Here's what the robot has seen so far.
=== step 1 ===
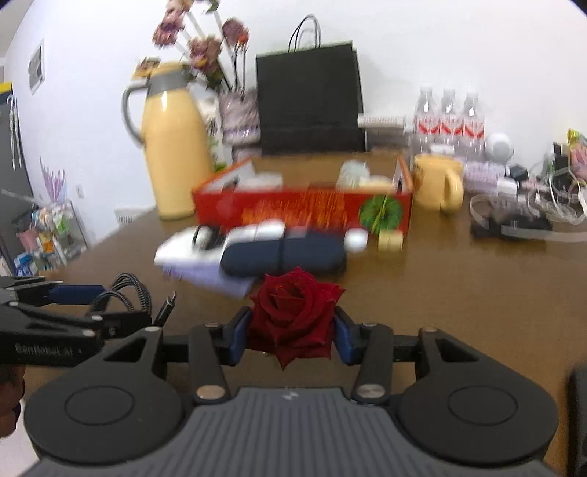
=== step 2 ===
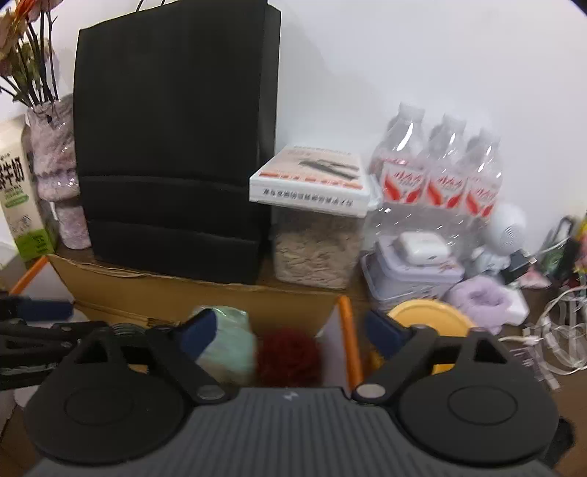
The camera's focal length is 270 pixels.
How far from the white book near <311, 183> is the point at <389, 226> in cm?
15.3 centimetres
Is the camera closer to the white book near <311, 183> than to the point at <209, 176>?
Yes
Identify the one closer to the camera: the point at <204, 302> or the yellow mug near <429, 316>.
The yellow mug near <429, 316>
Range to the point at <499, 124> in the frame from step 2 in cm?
27.7 centimetres
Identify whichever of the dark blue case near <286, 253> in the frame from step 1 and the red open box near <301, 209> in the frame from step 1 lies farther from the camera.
The red open box
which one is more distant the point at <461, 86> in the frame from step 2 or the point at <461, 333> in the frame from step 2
The point at <461, 86> in the frame from step 2
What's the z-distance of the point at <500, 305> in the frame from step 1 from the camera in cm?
21.3 centimetres
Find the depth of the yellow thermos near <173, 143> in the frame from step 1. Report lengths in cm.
44.8 centimetres
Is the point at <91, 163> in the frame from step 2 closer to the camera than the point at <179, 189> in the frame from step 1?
Yes
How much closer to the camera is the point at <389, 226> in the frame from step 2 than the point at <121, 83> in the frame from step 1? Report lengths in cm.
49.6 centimetres
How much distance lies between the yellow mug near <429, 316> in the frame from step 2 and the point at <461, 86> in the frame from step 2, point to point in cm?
29.4 centimetres
